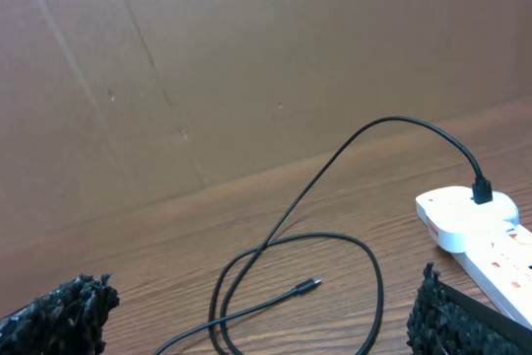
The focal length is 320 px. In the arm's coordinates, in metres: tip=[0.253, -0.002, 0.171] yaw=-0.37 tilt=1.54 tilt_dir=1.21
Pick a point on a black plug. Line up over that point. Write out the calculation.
Black plug: pixel (483, 187)
Where the gripper would land: below the image
Offset right in the image ≈ 0.163 m
Offset up in the image ≈ 0.175 m
Image right, in the arm's axes = (cos(yaw), sin(yaw)) = (cos(-0.37), sin(-0.37)) = (0.932, -0.362)
Image up, in the arm's axes = (-sin(yaw), cos(yaw)) = (0.362, 0.932)
Move = offset right × image right + offset up × image up = 0.163 × (0.932, -0.362) + 0.175 × (0.362, 0.932) = (0.215, 0.104) m
New position = tip + move = (0.253, -0.002) + (0.215, 0.104) = (0.468, 0.102) m
Length of the move = √(0.215² + 0.104²) = 0.239 m
Lined up already (within 0.02 m)? 0.239 ≥ 0.02, so no
